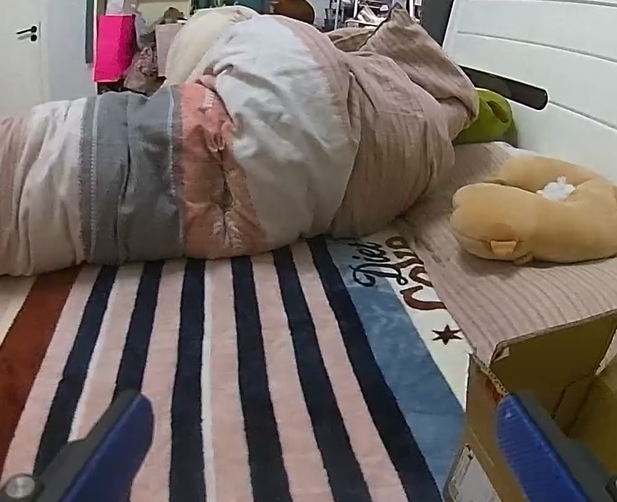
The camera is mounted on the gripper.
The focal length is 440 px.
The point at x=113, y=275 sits 24.3 in from the camera.
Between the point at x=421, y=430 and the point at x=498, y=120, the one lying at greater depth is the point at x=498, y=120.
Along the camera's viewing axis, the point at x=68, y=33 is 95.4 in out.
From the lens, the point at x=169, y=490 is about 12.6 in away.
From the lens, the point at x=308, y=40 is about 23.5 in away.
